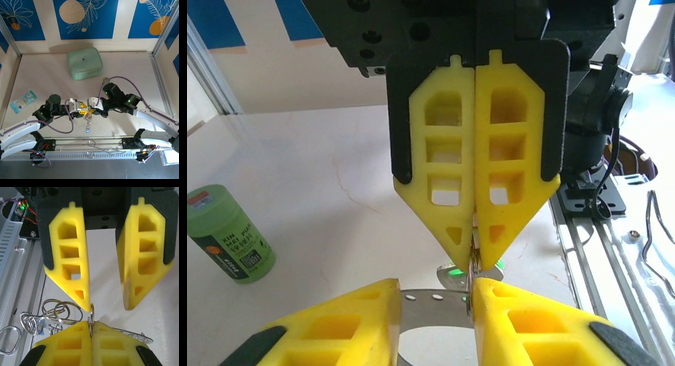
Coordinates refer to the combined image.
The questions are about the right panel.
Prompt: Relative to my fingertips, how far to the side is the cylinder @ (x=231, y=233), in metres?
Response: 0.200 metres to the left

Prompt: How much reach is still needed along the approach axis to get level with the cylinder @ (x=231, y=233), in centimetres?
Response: 17.1 centimetres

